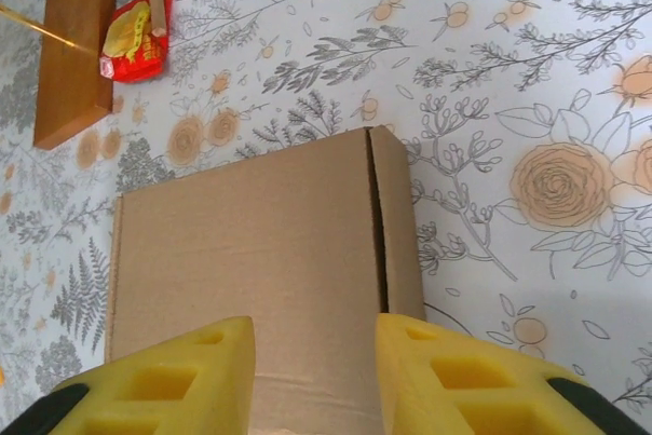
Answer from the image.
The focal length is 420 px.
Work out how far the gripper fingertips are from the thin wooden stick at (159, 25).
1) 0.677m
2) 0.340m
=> 2
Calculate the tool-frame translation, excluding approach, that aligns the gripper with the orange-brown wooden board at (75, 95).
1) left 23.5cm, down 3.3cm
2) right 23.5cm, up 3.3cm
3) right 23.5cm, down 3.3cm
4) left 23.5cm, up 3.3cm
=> 1
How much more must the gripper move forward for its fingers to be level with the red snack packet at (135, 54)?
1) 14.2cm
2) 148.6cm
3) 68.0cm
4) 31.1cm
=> 4
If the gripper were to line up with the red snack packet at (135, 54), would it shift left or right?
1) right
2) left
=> 2
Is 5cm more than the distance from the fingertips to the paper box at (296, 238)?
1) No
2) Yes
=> 1
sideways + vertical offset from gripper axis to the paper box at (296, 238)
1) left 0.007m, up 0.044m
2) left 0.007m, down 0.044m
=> 2
